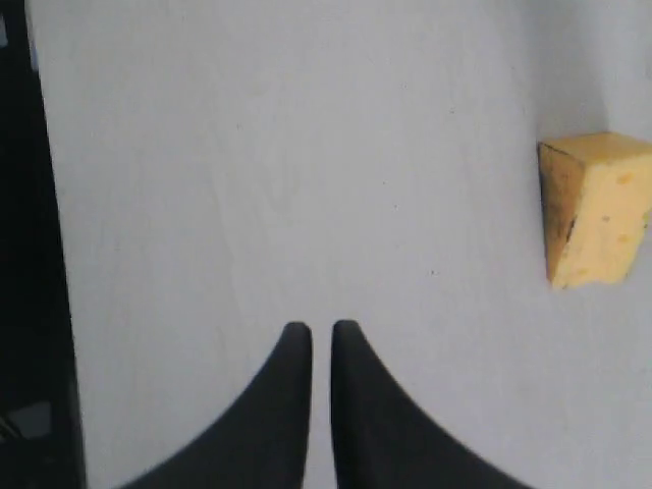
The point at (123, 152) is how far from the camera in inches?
~10.4 inches

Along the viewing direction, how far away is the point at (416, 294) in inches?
~9.8 inches

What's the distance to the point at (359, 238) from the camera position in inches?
~9.9 inches

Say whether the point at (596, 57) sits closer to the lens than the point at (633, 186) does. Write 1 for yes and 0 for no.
0

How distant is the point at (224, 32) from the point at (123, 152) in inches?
~3.2 inches

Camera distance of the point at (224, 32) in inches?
~10.3 inches

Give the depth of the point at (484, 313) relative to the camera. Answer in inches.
~9.7 inches

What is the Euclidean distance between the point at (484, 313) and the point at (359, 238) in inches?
~2.8 inches

